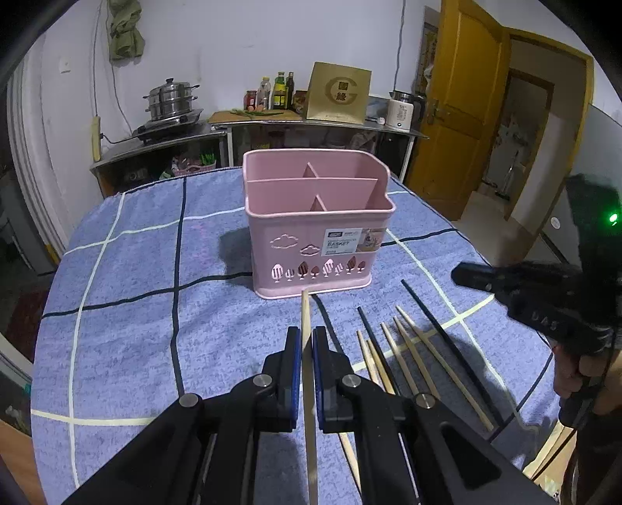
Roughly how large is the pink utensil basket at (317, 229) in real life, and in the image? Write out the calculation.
Physical span ~ 17.1 cm
Edge pixels: (313, 148), (329, 292)
Apparent span = sqrt((329 - 313)**2 + (292 - 148)**2) = 145 px
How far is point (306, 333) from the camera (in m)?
0.122
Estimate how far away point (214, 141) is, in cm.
95.9
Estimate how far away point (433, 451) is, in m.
0.042
